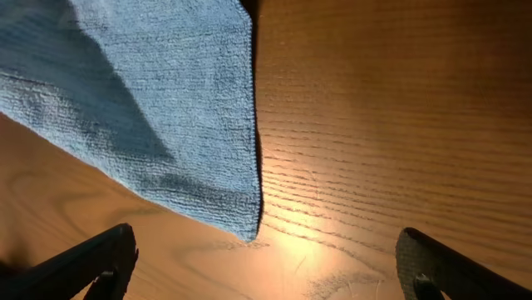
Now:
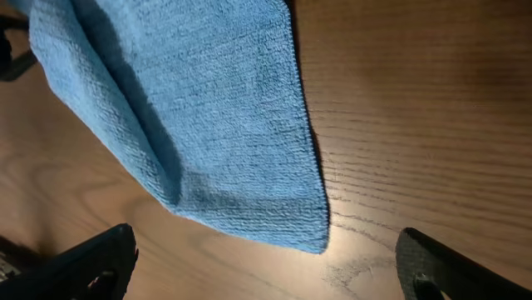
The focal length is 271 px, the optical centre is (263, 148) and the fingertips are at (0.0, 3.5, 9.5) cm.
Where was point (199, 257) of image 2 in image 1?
[181, 271]
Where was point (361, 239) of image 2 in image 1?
[340, 255]
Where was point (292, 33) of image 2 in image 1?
[251, 42]
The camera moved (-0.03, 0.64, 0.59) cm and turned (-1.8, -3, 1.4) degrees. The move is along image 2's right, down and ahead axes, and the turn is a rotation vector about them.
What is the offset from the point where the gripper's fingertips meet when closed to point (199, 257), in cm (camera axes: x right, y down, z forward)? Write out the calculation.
Same point in image 1: (181, 271)
Lens distortion: small
Corrected for the turn = (181, 271) rotated by (1.8, 3, -1.4) degrees = (200, 261)
Disparity in y = 261 - 257 = 4 px, too small to triangulate
Estimated depth ≈ 26.5 cm
Right of the camera ≈ -6.4 cm
Down from the camera ≈ 10.6 cm
From the fingertips = (right, down, depth) - fingertips = (-6.4, 10.6, 26.5) - (0.0, 3.5, 9.5) = (-6.4, 7.1, 17.0) cm
If I closed now, would that point be between the fingertips? no
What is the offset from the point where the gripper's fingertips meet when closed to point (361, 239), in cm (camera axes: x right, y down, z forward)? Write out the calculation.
Same point in image 1: (340, 255)
Lens distortion: small
Corrected for the turn = (340, 255) rotated by (1.8, 3, -1.4) degrees = (357, 245)
Disparity in y = 245 - 239 = 6 px, too small to triangulate
Estimated depth ≈ 18.1 cm
Right of the camera = (x - centre x) * depth / focal length = (361 - 263) * 18.1 / 271 = 6.5 cm
Down from the camera = (y - centre y) * depth / focal length = (239 - 148) * 18.1 / 271 = 6.1 cm
From the fingertips = (right, down, depth) - fingertips = (6.5, 6.1, 18.1) - (0.0, 3.5, 9.5) = (6.5, 2.6, 8.6) cm
If I closed now, would that point be between the fingertips? no
